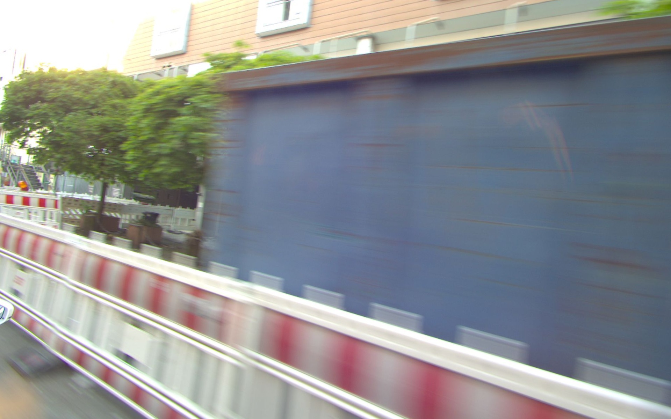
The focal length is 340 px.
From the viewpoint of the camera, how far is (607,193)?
45.7 inches

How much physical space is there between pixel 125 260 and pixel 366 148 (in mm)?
7824

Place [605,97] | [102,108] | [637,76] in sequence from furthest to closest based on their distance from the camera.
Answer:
1. [102,108]
2. [605,97]
3. [637,76]

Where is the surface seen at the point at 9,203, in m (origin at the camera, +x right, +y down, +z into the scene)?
(-9.30, -0.43, 9.79)

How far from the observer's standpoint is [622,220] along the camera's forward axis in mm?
1142

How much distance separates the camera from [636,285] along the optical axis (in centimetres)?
116

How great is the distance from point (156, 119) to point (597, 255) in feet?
21.2

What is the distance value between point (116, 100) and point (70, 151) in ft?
6.56

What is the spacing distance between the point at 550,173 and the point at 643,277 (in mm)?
452

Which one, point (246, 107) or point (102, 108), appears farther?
point (102, 108)

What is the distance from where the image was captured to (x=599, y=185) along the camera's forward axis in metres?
1.21

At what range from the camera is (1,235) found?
397 centimetres

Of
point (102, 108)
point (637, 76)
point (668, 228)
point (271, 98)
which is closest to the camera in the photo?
point (637, 76)

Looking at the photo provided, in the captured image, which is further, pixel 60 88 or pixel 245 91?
pixel 60 88

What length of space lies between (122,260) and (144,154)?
2603 millimetres

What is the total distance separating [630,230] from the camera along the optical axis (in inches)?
44.8

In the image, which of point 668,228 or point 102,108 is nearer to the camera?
point 668,228

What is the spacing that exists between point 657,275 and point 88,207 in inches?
575

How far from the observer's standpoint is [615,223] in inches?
45.6

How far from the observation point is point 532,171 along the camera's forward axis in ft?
4.56

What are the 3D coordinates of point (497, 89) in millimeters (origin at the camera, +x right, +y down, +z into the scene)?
(594, -463, 1280)

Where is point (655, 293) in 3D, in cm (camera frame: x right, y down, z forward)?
(110, 25, 119)

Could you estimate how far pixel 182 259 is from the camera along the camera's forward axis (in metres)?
8.80
